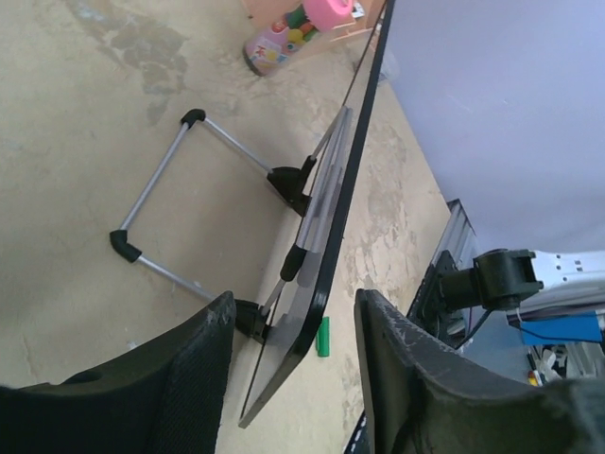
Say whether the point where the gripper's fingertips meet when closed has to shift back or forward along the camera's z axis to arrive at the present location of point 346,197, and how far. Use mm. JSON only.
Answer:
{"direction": "forward", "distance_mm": 24}

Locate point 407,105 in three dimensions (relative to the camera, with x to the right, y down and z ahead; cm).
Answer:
(22.4, -25.7, 84.9)

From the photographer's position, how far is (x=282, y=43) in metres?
0.440

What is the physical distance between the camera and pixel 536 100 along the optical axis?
73.0 cm

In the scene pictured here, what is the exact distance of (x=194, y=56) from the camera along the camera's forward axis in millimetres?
410

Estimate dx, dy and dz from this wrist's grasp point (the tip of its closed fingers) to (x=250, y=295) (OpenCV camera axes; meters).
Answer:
(-0.048, 0.036, 0.227)

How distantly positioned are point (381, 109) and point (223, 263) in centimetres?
49.0

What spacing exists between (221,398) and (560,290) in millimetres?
594

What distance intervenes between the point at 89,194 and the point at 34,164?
0.037m

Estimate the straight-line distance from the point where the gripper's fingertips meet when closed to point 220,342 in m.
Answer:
0.043

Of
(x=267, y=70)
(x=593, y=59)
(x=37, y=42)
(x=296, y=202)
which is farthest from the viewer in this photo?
(x=593, y=59)

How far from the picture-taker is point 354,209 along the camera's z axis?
0.559 metres

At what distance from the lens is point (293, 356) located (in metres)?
0.149

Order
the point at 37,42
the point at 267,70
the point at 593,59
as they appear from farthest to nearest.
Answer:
the point at 593,59 > the point at 267,70 > the point at 37,42

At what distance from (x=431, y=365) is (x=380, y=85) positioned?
673 millimetres

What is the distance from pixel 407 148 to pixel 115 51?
559 mm

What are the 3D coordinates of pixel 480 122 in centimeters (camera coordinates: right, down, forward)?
(35.8, -20.9, 79.5)

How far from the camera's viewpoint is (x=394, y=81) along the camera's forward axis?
2.757 feet

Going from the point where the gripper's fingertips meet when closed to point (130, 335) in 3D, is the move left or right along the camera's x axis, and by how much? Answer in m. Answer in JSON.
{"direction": "left", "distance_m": 0.118}

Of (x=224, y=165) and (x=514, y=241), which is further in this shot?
(x=514, y=241)

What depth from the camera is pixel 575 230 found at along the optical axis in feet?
2.620

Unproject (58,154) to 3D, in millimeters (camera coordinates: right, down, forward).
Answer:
(-166, -49, 284)

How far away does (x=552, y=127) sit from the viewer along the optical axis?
736 millimetres

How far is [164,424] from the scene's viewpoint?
0.074 meters

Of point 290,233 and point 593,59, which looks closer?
point 290,233

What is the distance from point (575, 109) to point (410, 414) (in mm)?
832
